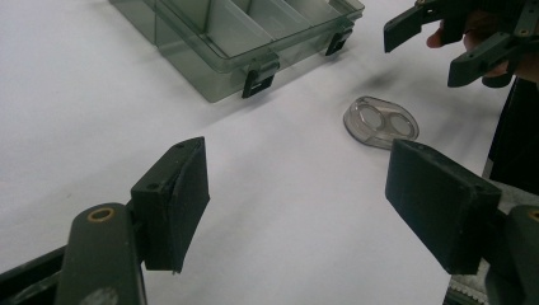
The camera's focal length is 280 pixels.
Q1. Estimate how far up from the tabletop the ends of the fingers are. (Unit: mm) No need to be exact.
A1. ~62mm.

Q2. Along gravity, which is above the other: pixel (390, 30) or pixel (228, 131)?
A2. Pixel (390, 30).

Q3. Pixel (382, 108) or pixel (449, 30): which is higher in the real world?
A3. Pixel (449, 30).

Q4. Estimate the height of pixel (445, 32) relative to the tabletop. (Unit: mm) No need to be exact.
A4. ~61mm.

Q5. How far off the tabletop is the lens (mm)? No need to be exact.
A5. ~147mm.

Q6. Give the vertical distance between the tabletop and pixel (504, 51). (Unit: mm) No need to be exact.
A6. ~91mm.

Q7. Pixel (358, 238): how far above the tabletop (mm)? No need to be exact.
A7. ~0mm.

